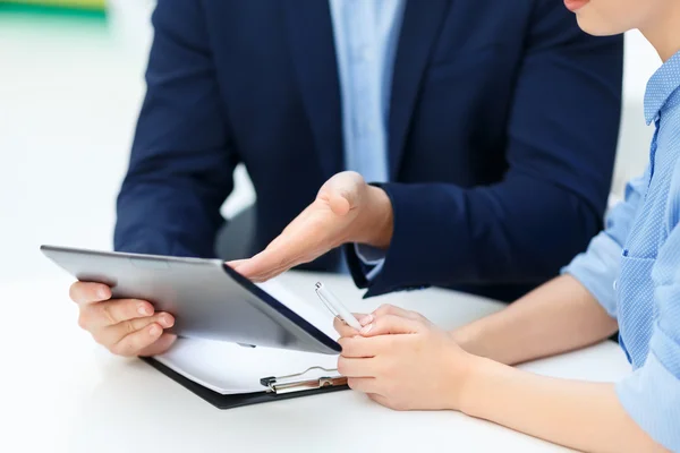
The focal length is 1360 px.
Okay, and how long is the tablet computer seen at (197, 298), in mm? Approx. 249 millimeters.
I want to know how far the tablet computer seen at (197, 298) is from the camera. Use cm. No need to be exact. Approx. 107 centimeters.
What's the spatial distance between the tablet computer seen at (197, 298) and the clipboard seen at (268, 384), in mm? Approx. 117 millimeters.
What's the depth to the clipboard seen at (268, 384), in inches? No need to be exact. Approx. 45 inches.
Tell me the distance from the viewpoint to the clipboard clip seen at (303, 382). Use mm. Approx. 1152 millimeters.
